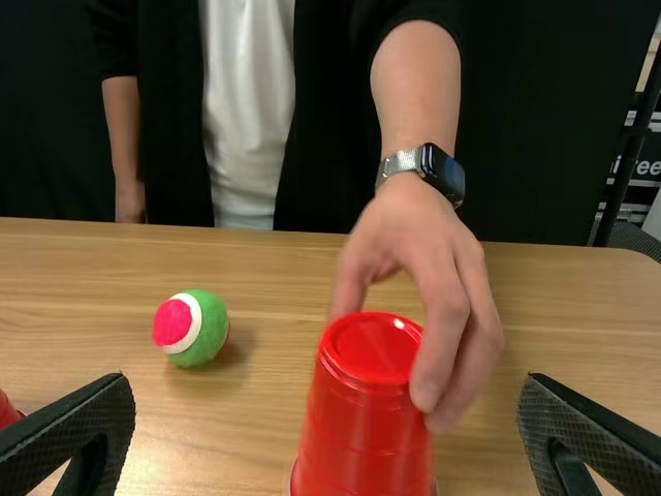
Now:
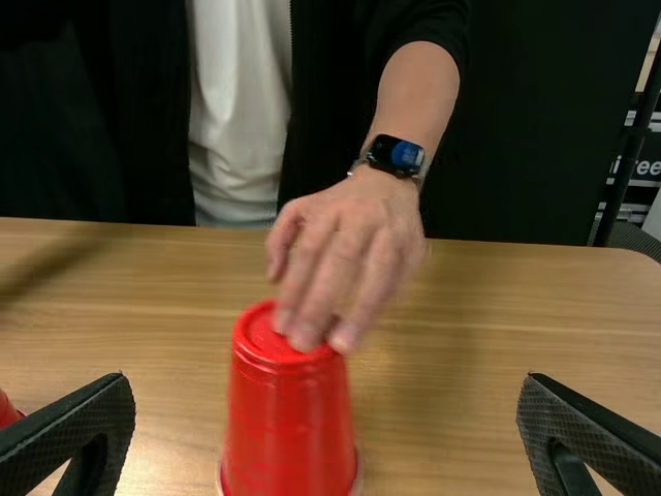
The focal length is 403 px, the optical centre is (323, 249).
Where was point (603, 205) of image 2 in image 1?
[603, 204]
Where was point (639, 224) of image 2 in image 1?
[639, 224]
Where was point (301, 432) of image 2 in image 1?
moved
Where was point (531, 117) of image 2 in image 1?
[531, 117]
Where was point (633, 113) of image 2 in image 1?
[633, 113]
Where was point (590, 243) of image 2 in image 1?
[590, 243]
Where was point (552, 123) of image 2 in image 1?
[552, 123]
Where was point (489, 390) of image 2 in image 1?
[490, 390]
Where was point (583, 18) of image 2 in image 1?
[583, 18]
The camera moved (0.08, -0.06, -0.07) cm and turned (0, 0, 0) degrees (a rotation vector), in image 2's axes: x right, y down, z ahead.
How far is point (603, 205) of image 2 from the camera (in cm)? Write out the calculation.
In image 1: (603, 204)
Lens distortion: small
Without the rotation = (603, 204) rotated by (0, 0, 0) degrees = (603, 204)
Disparity in y = 204 - 205 = -1 px, too small to triangulate
Estimated depth ≈ 91.3 cm
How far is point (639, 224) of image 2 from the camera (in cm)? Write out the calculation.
In image 1: (639, 224)
Lens distortion: small
Without the rotation = (639, 224) rotated by (0, 0, 0) degrees = (639, 224)
Disparity in x = 639 - 639 = 0 px, too small to triangulate
Estimated depth ≈ 175.2 cm
